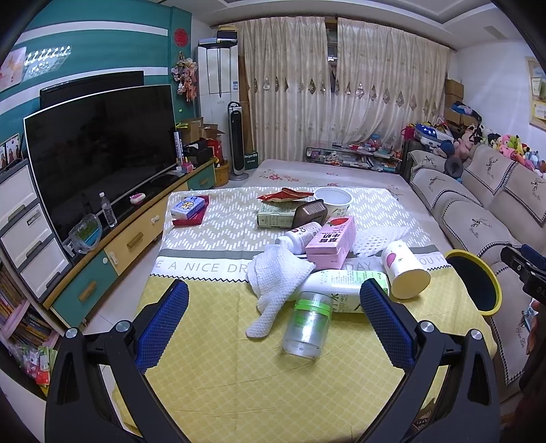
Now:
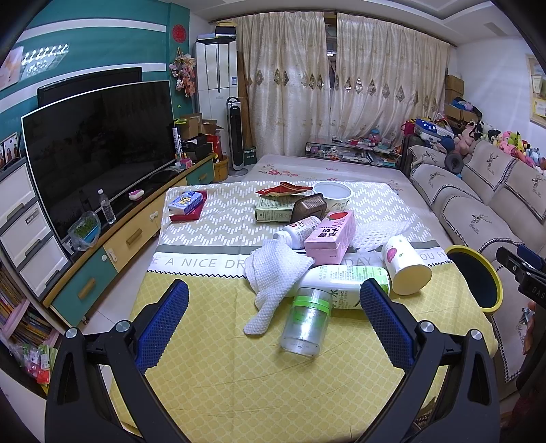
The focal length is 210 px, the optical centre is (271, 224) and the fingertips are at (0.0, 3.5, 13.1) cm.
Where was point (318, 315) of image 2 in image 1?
[318, 318]
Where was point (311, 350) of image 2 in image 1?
[312, 353]
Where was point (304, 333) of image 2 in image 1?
[305, 336]
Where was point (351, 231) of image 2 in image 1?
[351, 237]
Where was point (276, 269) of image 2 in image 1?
[278, 274]
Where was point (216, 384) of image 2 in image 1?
[219, 385]
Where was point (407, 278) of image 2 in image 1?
[407, 283]
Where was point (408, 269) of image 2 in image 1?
[407, 273]
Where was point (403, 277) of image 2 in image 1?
[402, 282]
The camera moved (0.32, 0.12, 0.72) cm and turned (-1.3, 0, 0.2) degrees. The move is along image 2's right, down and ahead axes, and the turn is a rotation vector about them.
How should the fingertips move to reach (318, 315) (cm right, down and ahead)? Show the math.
Match in image 1: (318, 318)
Lens distortion: small
Corrected for the turn = (318, 318) rotated by (1.3, 0, -0.2) degrees = (318, 312)
Disparity in y = 312 - 315 = -3 px, too small to triangulate
Depth: about 20.8 cm
Right of the camera: about 5.1 cm
Down from the camera: about 9.8 cm
Offset = (right, down, depth) - fingertips = (5.1, 9.8, 20.8) - (0.0, 3.5, 13.1) = (5.1, 6.3, 7.7) cm
Is that point where the fingertips would close? no
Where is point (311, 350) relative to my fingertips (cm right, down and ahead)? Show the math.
Match in image 1: (312, 353)
Lens distortion: too large to triangulate
Depth: about 19.4 cm
Right of the camera: about 4.3 cm
Down from the camera: about 13.6 cm
Offset = (right, down, depth) - fingertips = (4.3, 13.6, 19.4) - (0.0, 3.5, 13.1) = (4.3, 10.1, 6.3) cm
Is that point where the fingertips would close? no
